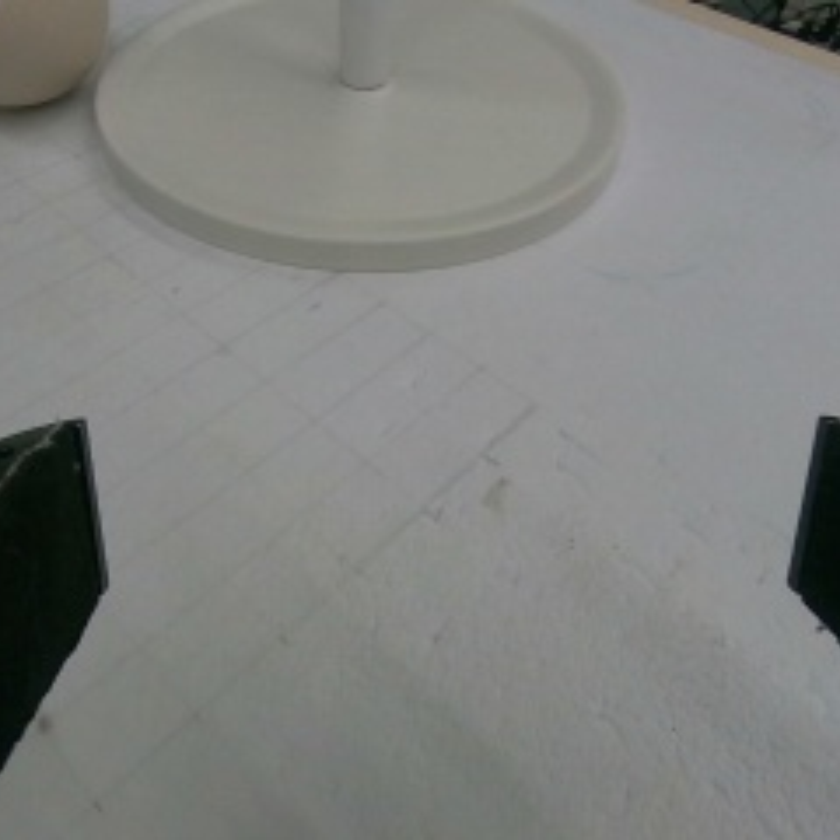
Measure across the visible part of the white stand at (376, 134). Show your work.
True size ≈ 18.7 cm
Edges: (103, 134), (617, 134)
Apparent size = 617 - 103 = 514 px
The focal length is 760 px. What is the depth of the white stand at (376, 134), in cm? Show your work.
Depth = focal length * true size / apparent size = 760 * 18.7 / 514 = 27.6 cm
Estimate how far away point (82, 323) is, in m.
0.226
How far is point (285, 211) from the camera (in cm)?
24.5
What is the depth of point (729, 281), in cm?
24.4
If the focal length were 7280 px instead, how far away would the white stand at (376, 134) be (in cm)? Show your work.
Depth = focal length * true size / apparent size = 7280 * 18.7 / 514 = 264.9 cm
